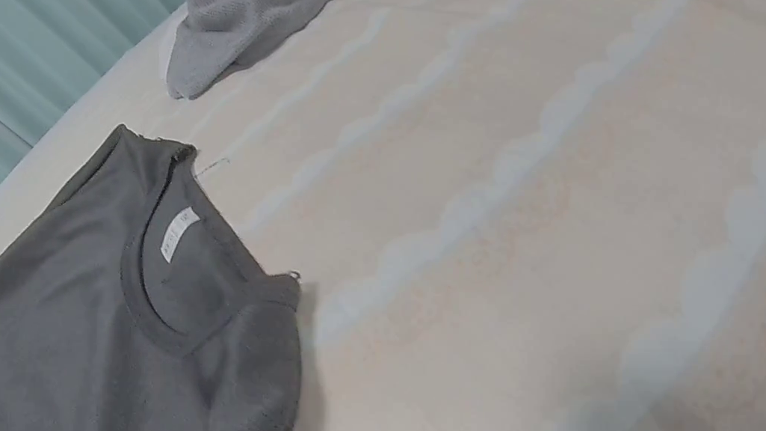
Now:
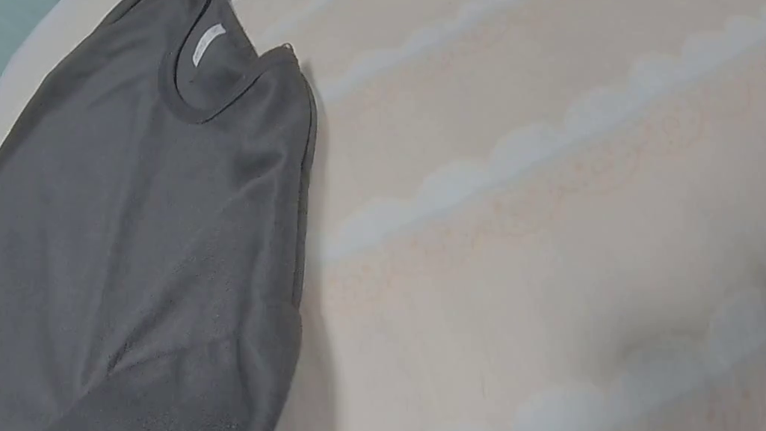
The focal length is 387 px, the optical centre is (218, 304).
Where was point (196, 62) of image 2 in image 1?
[167, 257]
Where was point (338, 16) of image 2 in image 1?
[342, 191]
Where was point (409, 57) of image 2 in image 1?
[459, 243]
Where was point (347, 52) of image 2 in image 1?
[371, 239]
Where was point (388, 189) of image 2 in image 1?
out of view
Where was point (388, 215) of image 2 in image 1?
out of view
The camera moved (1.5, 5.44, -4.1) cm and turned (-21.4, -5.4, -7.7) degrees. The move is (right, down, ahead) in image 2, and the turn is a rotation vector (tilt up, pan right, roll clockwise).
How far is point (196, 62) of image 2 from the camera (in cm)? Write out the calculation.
Same point in image 1: (167, 257)
Lens distortion: too large to triangulate
Estimated depth ≈ 23.8 cm
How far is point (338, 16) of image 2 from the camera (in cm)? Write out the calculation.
Same point in image 1: (342, 191)
Lens distortion: too large to triangulate
Estimated depth ≈ 17.0 cm
